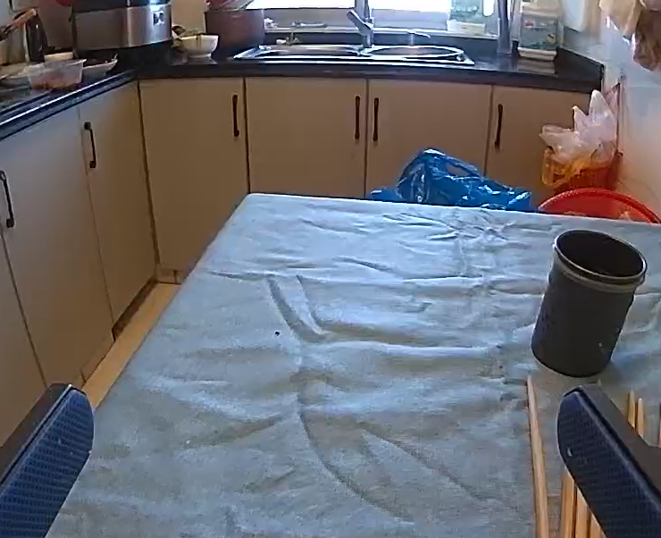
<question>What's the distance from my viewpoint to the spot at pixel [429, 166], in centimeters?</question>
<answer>Somewhere near 111.0 centimeters.</answer>
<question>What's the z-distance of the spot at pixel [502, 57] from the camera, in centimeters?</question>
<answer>Maybe 173.2 centimeters.</answer>
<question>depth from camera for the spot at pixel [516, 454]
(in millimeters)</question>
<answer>I'd estimate 355 millimeters.</answer>
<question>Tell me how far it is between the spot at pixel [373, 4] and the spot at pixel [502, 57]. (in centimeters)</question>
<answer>approx 57.6 centimeters</answer>
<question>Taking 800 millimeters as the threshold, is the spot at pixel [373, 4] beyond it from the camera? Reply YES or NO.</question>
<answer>YES</answer>
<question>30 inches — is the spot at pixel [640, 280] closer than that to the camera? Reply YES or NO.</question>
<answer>YES</answer>
